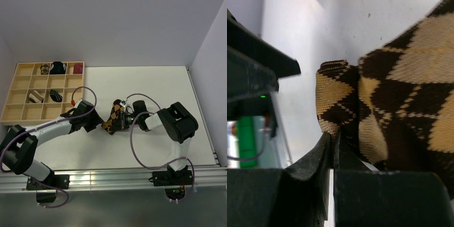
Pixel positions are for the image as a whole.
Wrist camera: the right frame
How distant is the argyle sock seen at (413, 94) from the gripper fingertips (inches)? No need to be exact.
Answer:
3 inches
